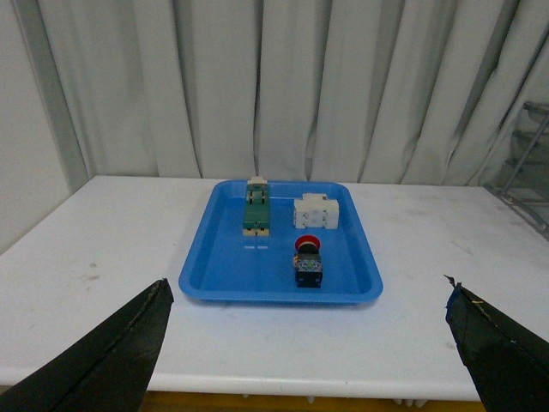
Input: lateral delta fingertips to the blue tray at (224, 274)
Give it in mm. Count right as positive.
Output: -81
Input: Which side would I find the button at (308, 261) on relative to my fingers, left or right?
Output: right
Input: Estimate the distance from the camera to the button at (308, 261). Give it in mm.
Output: 474
